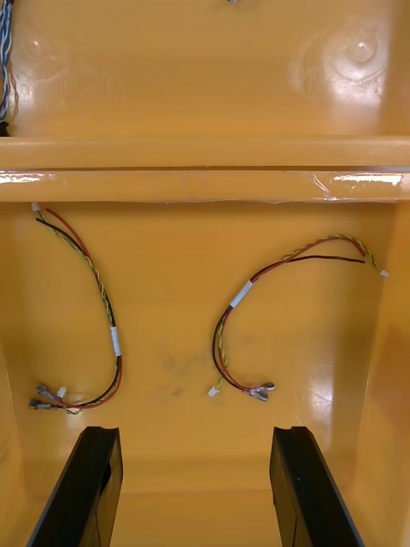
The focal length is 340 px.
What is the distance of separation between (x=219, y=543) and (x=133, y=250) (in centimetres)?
25.0

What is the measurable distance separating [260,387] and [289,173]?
0.18 metres

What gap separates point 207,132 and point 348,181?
3.91 inches

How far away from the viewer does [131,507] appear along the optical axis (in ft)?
0.99

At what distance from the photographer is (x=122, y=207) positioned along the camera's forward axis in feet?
0.78

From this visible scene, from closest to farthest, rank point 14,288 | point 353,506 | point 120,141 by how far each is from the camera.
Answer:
point 120,141 < point 14,288 < point 353,506

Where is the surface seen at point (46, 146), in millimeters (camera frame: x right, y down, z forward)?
(-75, -63, 166)

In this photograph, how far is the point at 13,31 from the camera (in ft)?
0.67

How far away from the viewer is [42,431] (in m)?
0.29

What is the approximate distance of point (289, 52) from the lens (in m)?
0.21

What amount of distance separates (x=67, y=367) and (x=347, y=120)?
0.28 m

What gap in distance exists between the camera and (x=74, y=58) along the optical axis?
211 mm

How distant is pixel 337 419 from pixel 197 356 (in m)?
0.14

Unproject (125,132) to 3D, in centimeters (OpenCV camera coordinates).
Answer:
(-4.8, -9.4, 22.4)

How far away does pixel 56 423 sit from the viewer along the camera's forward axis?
0.932ft

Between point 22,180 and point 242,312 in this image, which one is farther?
point 242,312

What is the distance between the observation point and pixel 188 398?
0.926 feet

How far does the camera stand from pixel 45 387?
271mm

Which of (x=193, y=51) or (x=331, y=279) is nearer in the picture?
(x=193, y=51)

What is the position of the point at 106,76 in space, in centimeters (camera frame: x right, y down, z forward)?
(-5.9, -12.6, 21.4)

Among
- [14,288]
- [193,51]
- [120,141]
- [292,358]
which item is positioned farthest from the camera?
[292,358]

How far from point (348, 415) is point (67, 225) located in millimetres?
281
